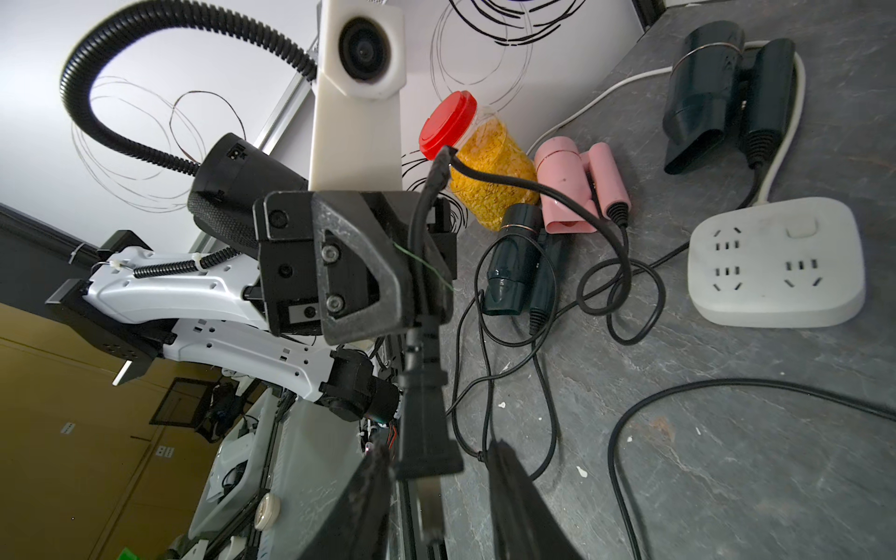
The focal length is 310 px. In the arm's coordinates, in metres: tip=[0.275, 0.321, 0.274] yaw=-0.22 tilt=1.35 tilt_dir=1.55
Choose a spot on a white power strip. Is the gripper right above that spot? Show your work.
White power strip: at (775, 262)
Going straight down, the gripper lands at: (440, 457)
Offset right in the picture ≈ 0.161 m
Offset up in the picture ≈ 0.156 m
Picture right, in the arm's axes = (cos(yaw), sin(yaw)) = (cos(-0.22), sin(-0.22)) = (0.976, -0.218)
Picture up, in the arm's axes = (-sin(yaw), cos(yaw)) = (0.218, 0.976)
Move = offset right · picture right + offset up · picture up = 0.161 · (0.976, -0.218) + 0.156 · (0.218, 0.976) = (0.191, 0.117) m
Goal = tip + move = (0.275, 0.321) + (0.191, 0.117) = (0.466, 0.438) m
Distance to move = √(0.191² + 0.117²) = 0.224 m
Lined up (within 0.02 m)? 0.224 ≥ 0.02, so no
